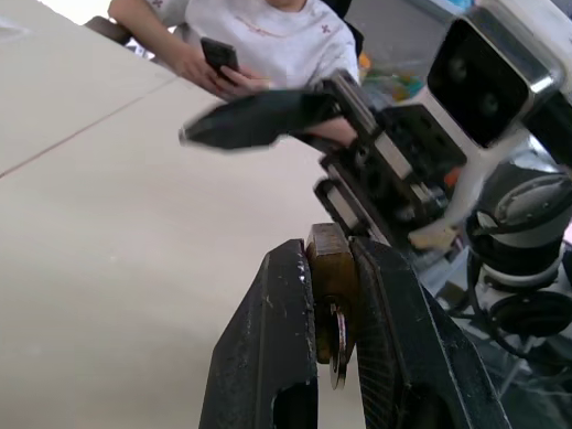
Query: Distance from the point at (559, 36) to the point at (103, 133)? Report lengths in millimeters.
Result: Looks like 393 millimeters.
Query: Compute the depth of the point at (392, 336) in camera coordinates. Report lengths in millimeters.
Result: 64 millimeters, roughly.
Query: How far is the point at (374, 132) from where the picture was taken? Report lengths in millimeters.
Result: It's 184 millimeters away.
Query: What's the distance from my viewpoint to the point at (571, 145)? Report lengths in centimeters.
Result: About 14.6 centimeters.
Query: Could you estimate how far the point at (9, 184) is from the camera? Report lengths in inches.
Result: 12.0 inches, roughly.
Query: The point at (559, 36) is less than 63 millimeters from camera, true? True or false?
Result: false
